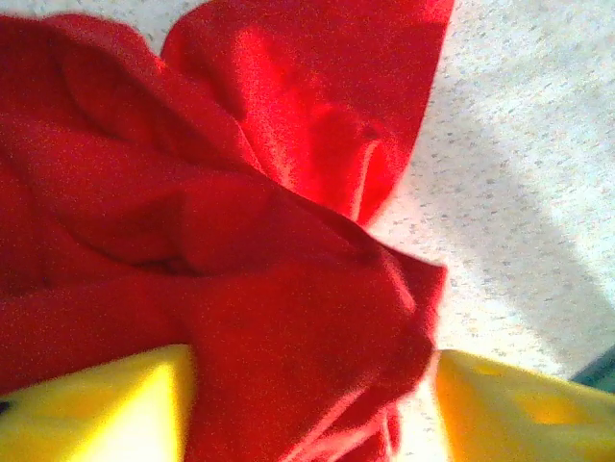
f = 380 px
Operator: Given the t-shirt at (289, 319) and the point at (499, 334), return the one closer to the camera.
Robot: t-shirt at (289, 319)
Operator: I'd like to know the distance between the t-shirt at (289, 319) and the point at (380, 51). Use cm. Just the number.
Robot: 18.0
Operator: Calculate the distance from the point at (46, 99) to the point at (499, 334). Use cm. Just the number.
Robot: 28.0
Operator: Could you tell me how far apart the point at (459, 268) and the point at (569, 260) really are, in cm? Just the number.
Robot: 10.1
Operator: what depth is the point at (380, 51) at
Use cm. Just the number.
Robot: 21.6
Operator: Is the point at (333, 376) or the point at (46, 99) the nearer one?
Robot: point at (333, 376)
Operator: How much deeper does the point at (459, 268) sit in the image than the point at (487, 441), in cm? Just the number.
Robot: 18.1
